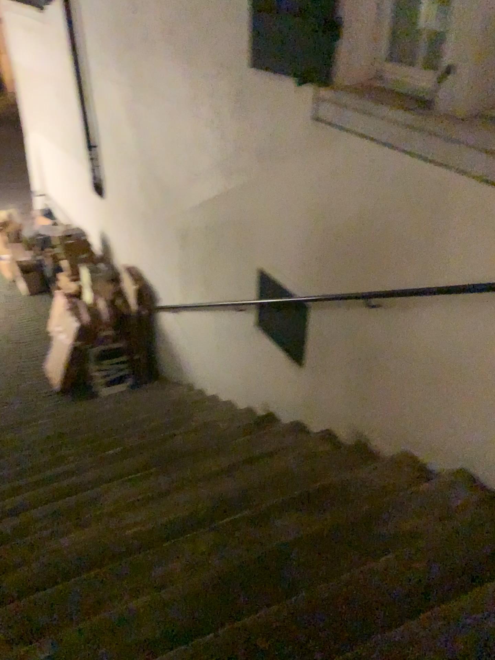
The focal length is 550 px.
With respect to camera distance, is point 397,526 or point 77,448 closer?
point 397,526

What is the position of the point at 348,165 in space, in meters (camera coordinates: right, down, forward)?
(0.47, -0.72, 2.50)

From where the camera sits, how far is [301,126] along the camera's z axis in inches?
107

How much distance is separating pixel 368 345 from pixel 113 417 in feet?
9.11

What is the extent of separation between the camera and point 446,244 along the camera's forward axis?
213 cm

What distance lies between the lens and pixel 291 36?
2.54 meters

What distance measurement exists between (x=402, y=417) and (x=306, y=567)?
931 mm

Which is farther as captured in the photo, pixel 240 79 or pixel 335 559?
pixel 240 79

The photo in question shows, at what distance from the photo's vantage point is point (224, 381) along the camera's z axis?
14.3 ft

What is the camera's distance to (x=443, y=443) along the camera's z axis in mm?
2402

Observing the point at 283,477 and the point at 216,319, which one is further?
the point at 216,319

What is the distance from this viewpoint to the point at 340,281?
9.14 ft

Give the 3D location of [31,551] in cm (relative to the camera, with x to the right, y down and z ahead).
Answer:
(-102, 108, 258)

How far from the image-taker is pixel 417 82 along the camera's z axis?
2.32 meters

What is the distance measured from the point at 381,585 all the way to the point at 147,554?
977 millimetres

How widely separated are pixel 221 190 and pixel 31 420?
283 centimetres

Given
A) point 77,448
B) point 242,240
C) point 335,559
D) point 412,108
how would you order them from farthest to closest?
point 77,448
point 242,240
point 412,108
point 335,559

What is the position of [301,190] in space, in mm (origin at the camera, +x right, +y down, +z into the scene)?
(289, -691, 2861)

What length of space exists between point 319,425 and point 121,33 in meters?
3.44

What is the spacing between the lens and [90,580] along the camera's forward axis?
2.16 m

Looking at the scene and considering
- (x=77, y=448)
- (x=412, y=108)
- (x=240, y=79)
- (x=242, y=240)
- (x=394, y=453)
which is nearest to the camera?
(x=412, y=108)

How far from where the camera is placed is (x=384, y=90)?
2449mm

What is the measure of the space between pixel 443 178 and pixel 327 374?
53.5 inches
